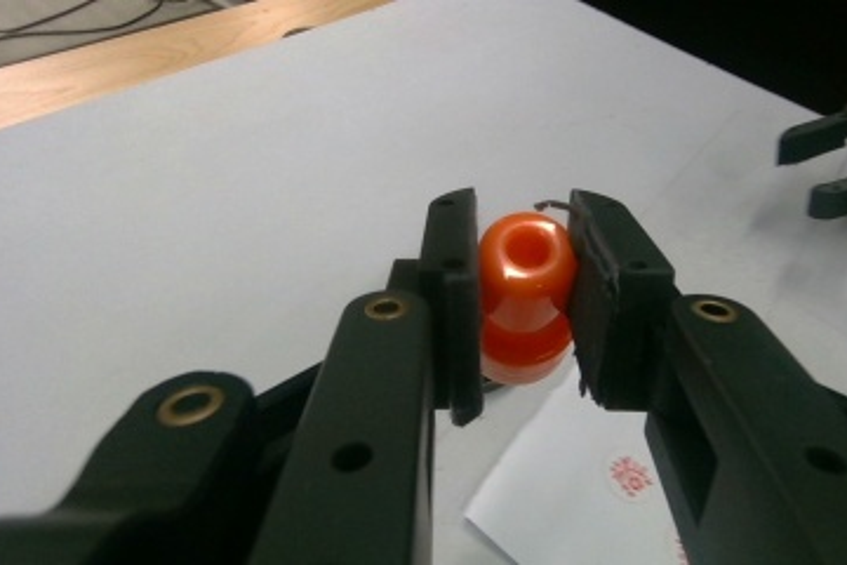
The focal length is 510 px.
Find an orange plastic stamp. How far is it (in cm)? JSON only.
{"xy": [525, 253], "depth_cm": 10.4}
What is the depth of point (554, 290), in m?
0.10
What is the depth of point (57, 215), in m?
0.25
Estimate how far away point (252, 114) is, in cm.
32.2
